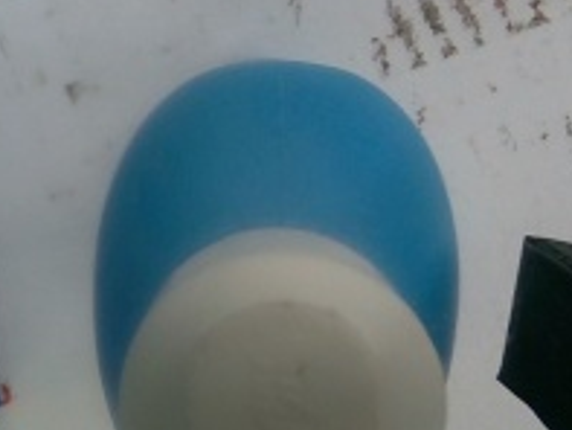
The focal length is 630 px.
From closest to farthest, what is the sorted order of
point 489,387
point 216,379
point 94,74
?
point 216,379, point 94,74, point 489,387

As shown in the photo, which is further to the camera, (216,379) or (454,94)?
(454,94)

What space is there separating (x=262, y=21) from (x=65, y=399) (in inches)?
6.97

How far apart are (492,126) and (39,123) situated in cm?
17.3

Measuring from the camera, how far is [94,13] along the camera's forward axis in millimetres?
231

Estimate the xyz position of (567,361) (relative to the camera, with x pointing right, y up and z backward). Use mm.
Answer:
(37, -20, -91)

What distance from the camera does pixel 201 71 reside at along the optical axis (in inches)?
9.39

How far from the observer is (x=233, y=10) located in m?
0.23

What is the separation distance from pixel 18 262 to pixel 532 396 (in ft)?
0.69

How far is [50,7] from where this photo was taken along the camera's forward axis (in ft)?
0.75

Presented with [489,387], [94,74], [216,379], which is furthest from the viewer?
[489,387]

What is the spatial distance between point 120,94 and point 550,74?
6.25 inches

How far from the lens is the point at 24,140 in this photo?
0.24 m

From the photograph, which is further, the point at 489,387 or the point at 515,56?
the point at 489,387

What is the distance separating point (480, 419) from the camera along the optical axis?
274mm

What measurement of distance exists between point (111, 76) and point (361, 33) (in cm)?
9.5

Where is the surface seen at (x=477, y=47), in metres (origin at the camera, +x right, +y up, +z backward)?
(0.068, 0.061, -0.244)

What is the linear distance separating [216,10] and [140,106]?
0.05 metres

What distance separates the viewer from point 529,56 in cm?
24.5

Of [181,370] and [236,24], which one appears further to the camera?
[236,24]

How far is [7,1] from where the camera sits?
228 millimetres

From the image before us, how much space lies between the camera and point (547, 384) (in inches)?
3.75

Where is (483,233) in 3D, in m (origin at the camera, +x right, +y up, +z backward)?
(0.074, -0.007, -0.258)
